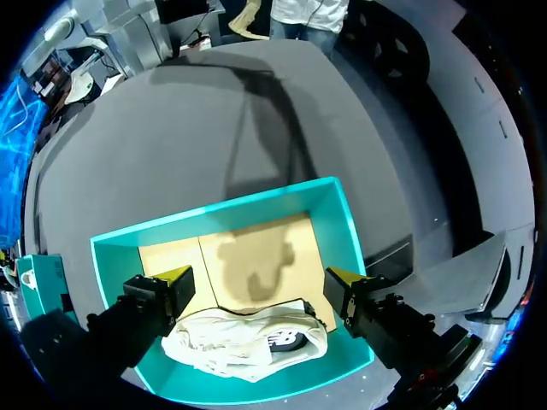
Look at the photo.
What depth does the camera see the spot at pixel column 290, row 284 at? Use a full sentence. The depth of the spot at pixel column 290, row 284 is 0.314 m.
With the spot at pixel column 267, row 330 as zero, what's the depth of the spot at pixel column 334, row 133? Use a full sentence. The distance from the camera to the spot at pixel column 334, row 133 exceeds that to the spot at pixel column 267, row 330 by 0.180 m.
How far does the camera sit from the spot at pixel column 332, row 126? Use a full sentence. The camera sees the spot at pixel column 332, row 126 at a depth of 0.399 m.
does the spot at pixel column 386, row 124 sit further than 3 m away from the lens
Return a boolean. false
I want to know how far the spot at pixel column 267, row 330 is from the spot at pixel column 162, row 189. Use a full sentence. Measured in 3D, the distance from the spot at pixel column 267, row 330 to the spot at pixel column 162, row 189 is 0.332 m.
